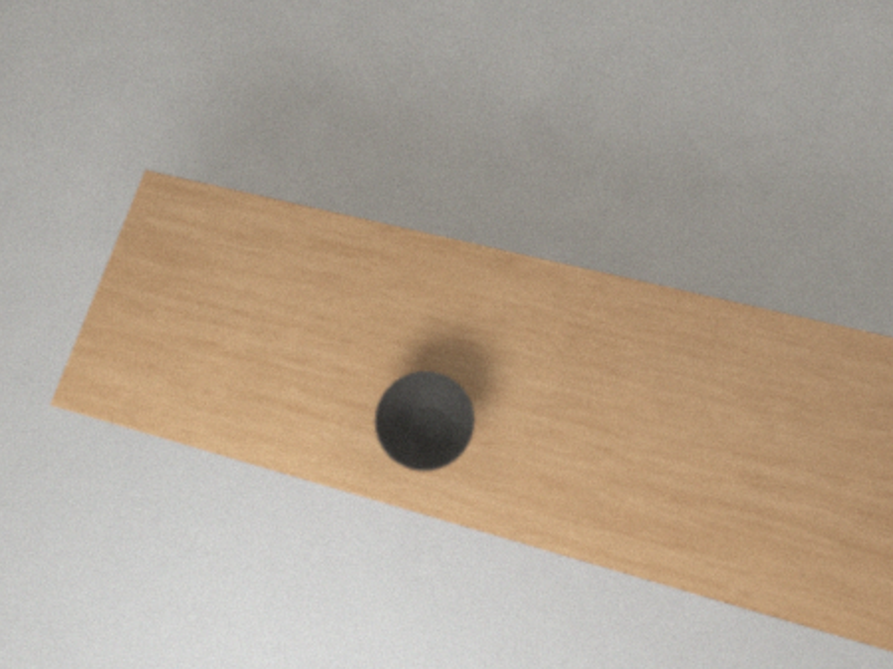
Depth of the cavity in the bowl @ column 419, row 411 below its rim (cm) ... 9.6
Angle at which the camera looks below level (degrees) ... 75
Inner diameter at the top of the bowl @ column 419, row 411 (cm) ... 17.5
